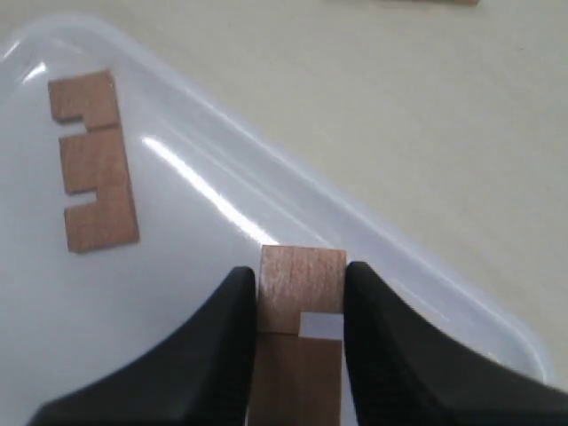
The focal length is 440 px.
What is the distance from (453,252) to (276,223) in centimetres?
7.3

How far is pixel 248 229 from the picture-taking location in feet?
0.591

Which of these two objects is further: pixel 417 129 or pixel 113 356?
pixel 417 129

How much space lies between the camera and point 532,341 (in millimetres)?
167

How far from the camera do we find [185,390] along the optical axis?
0.060m

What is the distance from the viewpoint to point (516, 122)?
19.3 cm

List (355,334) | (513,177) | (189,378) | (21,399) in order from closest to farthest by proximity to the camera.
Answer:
(189,378)
(355,334)
(21,399)
(513,177)

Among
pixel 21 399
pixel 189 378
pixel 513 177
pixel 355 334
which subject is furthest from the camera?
pixel 513 177

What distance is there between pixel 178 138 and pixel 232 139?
24mm

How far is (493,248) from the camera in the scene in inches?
7.13

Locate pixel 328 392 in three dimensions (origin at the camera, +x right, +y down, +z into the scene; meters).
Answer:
(0.012, 0.053, 0.118)

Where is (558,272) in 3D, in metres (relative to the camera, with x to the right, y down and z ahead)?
(0.112, 0.031, 0.180)

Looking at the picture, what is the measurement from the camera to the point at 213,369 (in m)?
0.068

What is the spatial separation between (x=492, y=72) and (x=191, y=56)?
0.444 feet

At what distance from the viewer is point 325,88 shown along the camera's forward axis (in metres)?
0.195

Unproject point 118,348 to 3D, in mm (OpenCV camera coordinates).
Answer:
(-63, 59, 169)

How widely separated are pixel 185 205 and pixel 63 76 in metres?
0.079

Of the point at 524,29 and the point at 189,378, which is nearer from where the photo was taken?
the point at 189,378

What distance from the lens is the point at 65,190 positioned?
0.180 metres

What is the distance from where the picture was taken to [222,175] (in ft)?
0.606

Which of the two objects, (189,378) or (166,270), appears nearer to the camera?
(189,378)

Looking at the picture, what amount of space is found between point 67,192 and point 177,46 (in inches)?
3.11
